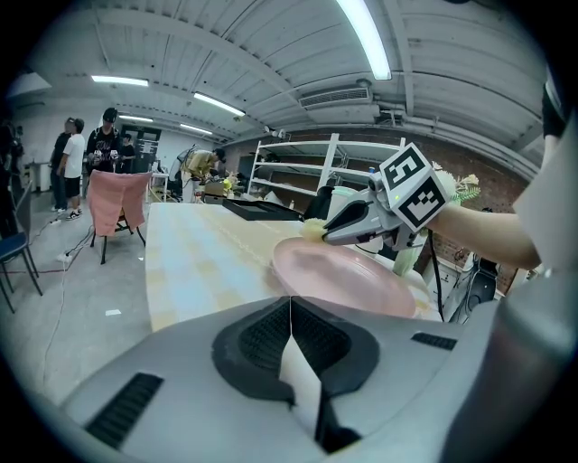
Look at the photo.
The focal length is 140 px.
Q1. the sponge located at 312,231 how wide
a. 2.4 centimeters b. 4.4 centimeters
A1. b

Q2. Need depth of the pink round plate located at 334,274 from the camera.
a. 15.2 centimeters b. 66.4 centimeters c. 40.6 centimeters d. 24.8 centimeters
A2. d

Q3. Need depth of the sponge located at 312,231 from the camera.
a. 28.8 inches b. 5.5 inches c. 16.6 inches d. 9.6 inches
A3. d

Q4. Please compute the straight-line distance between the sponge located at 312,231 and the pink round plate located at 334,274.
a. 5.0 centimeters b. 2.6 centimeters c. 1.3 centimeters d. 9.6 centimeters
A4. d

